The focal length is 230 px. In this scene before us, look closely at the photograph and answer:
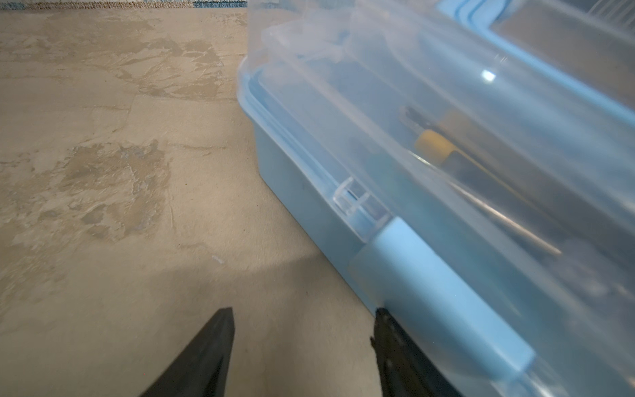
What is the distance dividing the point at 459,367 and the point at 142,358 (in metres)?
0.144

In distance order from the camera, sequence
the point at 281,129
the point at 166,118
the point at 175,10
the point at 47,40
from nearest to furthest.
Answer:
the point at 281,129, the point at 166,118, the point at 47,40, the point at 175,10

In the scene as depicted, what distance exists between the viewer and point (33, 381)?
0.104m

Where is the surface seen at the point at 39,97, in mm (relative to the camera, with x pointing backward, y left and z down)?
(-182, 248, -84)

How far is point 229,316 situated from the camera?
0.089 meters

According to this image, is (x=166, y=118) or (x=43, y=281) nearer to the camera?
(x=43, y=281)

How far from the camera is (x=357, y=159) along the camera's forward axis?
0.086 meters

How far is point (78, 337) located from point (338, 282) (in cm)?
14.6

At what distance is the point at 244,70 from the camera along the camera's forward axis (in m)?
0.109

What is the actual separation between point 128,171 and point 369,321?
0.197 metres

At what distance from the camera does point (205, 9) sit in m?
0.292

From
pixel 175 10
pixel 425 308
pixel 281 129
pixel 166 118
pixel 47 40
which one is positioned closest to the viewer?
pixel 425 308

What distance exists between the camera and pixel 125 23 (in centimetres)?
25.1

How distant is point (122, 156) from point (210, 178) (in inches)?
2.85

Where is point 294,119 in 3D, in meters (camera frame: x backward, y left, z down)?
(-0.097, 0.011, -0.032)

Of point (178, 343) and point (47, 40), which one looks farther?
point (47, 40)

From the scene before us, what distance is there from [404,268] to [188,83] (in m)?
0.250

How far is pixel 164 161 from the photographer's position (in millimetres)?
172

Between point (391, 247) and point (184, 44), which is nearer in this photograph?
point (391, 247)

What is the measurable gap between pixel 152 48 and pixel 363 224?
29.9 cm

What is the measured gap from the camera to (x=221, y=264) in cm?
14.4

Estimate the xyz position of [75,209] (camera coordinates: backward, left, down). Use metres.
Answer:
(-0.144, 0.165, 0.007)

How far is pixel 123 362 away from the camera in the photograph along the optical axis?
0.113 meters
